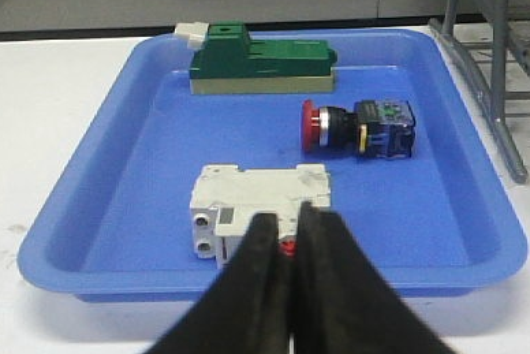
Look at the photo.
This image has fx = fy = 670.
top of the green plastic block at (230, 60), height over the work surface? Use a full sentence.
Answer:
Measured up from the work surface, the highest point of the green plastic block at (230, 60) is at 5 cm.
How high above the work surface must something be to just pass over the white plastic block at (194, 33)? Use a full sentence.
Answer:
Measured up from the work surface, the highest point of the white plastic block at (194, 33) is at 5 cm.
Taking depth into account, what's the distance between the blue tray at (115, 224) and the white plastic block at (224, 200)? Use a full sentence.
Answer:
Between the blue tray at (115, 224) and the white plastic block at (224, 200), the distance is 8 cm.
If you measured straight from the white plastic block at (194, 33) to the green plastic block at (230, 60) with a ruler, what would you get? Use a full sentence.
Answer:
Taking depth into account, the white plastic block at (194, 33) and the green plastic block at (230, 60) are 4 cm apart.
